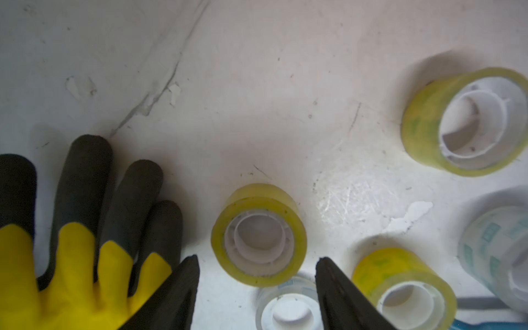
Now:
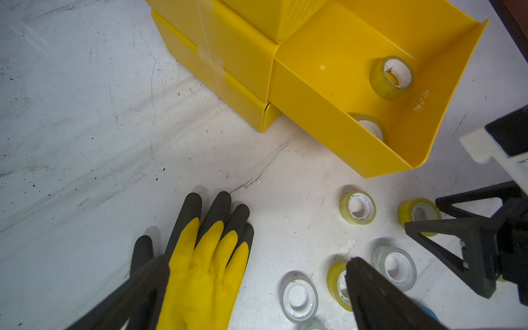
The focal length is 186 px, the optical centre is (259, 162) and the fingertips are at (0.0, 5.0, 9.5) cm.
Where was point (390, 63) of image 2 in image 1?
out of view
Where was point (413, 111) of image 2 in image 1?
out of view
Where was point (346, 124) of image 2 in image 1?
out of view
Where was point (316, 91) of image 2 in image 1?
out of view
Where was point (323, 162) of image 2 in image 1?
out of view
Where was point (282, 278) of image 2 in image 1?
[259, 287]
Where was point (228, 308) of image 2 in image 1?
out of view
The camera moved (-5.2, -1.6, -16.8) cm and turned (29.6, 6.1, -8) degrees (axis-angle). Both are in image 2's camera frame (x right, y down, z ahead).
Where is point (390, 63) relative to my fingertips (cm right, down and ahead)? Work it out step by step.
In image 1: out of view, so can't triangulate
Depth by eye ≈ 22.3 cm
Right of the camera ≈ 15.8 cm
Down from the camera ≈ -11.1 cm
Offset = (right, down, depth) - fingertips = (15.8, -11.1, 22.3) - (0.0, 5.0, 9.5) = (15.8, -16.1, 12.8) cm
Between the fingers? no
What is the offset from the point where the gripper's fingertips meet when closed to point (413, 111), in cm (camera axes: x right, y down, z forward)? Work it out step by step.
In image 1: out of view, so can't triangulate
Depth by eye ≈ 19.3 cm
Right of the camera ≈ 16.0 cm
Down from the camera ≈ -5.0 cm
Offset = (right, down, depth) - fingertips = (16.0, -5.0, 19.3) - (0.0, 5.0, 9.5) = (16.0, -10.0, 9.8) cm
Between the fingers? no
